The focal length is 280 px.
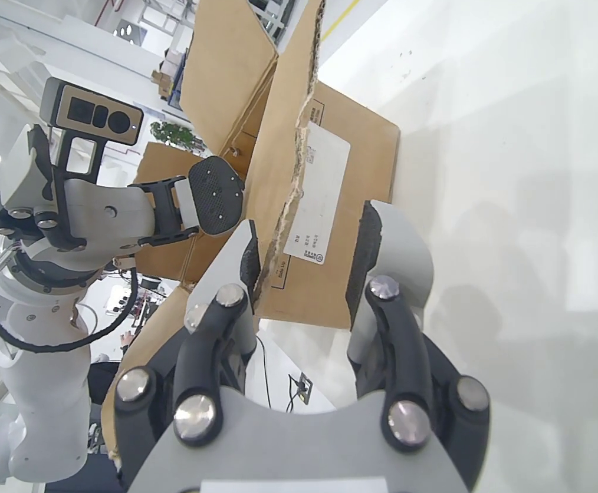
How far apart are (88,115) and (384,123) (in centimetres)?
27.4

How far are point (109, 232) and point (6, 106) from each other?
26.472ft

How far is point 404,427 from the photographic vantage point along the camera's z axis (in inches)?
2.12

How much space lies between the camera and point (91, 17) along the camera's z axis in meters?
6.014

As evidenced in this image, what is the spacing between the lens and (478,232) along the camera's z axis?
0.673 ft

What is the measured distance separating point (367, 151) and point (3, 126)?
8209 millimetres

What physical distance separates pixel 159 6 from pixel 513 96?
6890 mm

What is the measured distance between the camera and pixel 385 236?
0.281 feet

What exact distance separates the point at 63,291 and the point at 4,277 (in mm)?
40

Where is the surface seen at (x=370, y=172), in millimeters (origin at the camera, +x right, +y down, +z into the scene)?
(72, -77, 290)

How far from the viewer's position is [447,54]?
0.272 m

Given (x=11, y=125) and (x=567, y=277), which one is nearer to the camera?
(x=567, y=277)

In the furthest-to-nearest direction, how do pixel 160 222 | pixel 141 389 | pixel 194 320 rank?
pixel 160 222 → pixel 194 320 → pixel 141 389

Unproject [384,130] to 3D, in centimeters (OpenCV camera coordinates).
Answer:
(9.2, -12.7, 30.0)

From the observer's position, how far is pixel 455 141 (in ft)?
0.795

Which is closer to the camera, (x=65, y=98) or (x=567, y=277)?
(x=567, y=277)

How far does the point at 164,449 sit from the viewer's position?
5.4cm

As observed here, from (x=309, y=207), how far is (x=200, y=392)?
0.681 feet

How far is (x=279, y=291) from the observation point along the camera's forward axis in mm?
244

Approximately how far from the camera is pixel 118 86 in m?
5.492

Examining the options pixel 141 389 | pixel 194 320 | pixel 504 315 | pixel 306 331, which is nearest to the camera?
pixel 141 389

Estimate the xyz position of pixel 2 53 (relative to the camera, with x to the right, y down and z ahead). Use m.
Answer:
(-4.865, -3.125, 4.095)

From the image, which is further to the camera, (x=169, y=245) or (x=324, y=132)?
(x=169, y=245)
